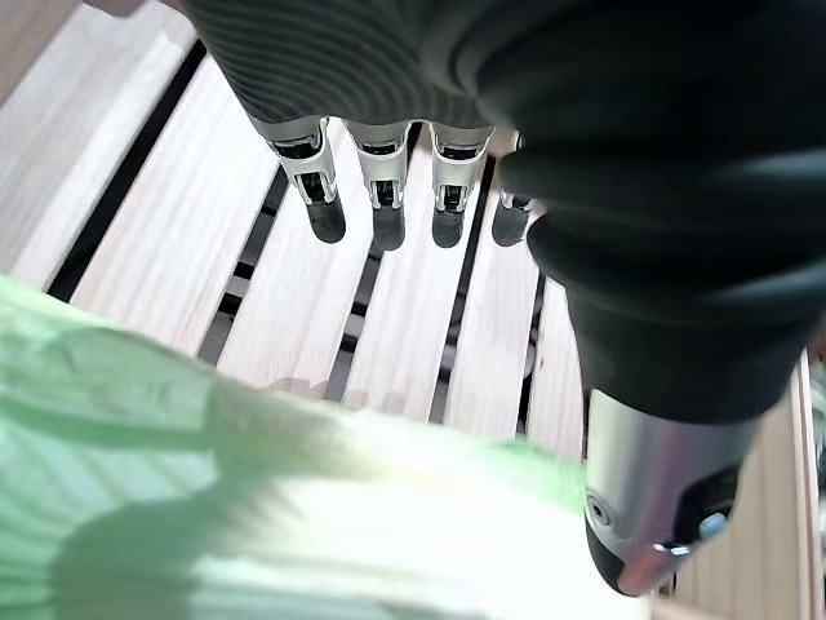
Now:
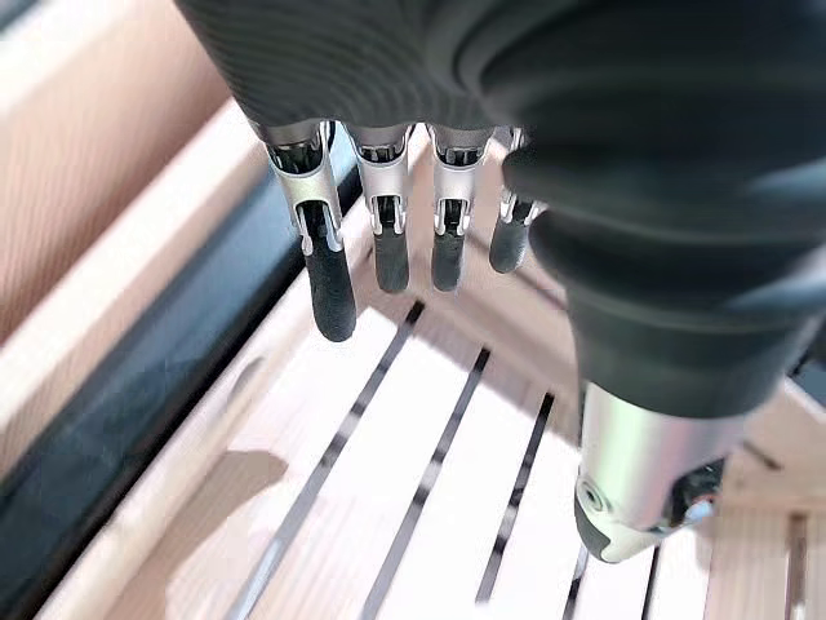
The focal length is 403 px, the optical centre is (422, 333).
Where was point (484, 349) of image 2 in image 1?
hidden
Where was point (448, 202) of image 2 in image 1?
moved
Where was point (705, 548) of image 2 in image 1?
hidden
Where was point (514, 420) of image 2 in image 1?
hidden
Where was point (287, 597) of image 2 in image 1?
[152, 331]
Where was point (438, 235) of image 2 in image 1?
moved
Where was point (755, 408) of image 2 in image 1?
on the gripper
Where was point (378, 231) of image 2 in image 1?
moved
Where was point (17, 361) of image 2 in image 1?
out of view
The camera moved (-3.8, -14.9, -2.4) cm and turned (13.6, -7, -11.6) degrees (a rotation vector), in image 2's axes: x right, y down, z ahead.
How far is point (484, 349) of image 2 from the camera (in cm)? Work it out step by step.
Match in image 1: hidden, so can't triangulate
Depth by eye: about 39.1 cm
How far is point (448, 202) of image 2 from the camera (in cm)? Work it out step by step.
Match in image 1: it moved, so can't triangulate
Depth by eye: about 14.7 cm
